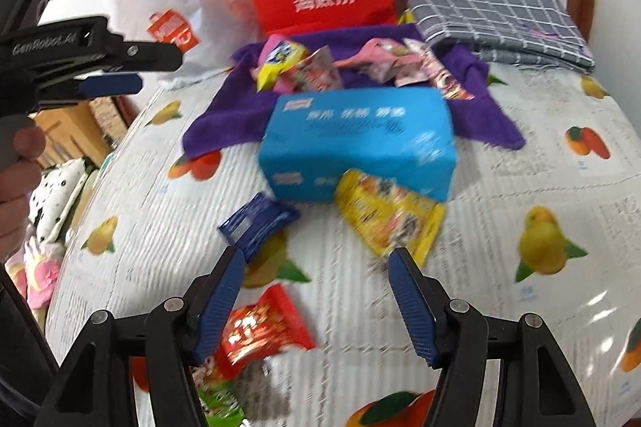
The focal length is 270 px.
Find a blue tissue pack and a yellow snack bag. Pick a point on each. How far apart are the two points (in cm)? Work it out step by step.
Blue tissue pack: pixel (385, 133), depth: about 19.3 cm
Yellow snack bag: pixel (390, 216), depth: about 17.4 cm
Gap in the image plane: about 5.9 cm
Depth gap = 19.3 - 17.4 = 1.9 cm
Total distance = sqrt(gap in the image plane^2 + depth gap^2) = sqrt(5.9^2 + 1.9^2) = 6.2 cm
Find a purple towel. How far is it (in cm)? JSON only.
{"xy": [238, 113], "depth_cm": 29.4}
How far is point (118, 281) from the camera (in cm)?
22.9
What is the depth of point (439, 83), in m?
0.271
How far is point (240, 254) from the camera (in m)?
0.107
